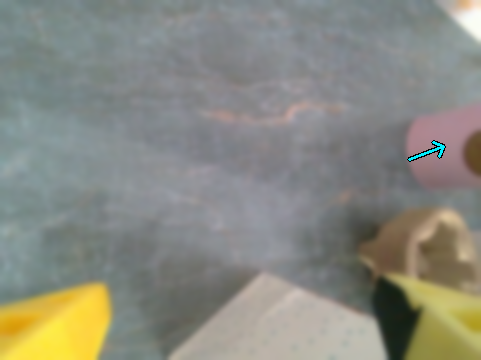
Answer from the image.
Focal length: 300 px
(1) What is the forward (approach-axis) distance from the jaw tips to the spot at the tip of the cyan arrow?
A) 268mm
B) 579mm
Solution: A
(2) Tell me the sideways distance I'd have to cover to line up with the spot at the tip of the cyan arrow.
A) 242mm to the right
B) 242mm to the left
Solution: A
